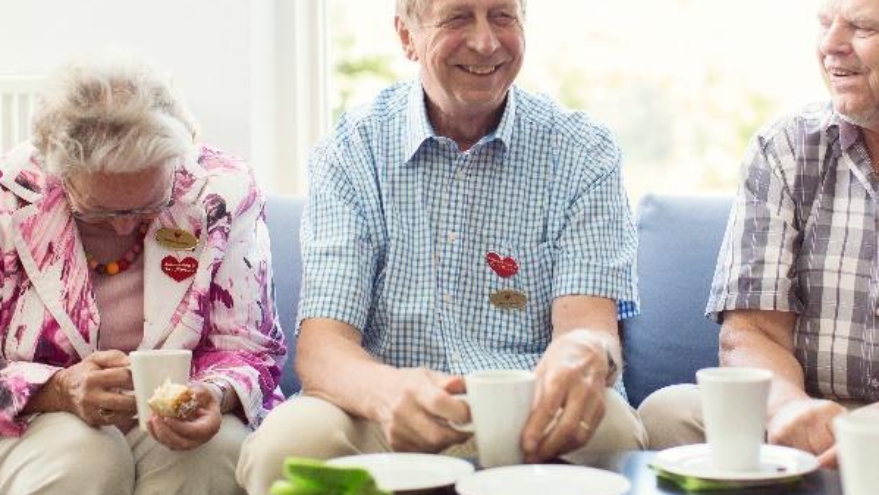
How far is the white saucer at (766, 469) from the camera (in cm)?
161.1
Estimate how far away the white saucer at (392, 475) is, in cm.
164.2
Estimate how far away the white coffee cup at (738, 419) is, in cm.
154.6
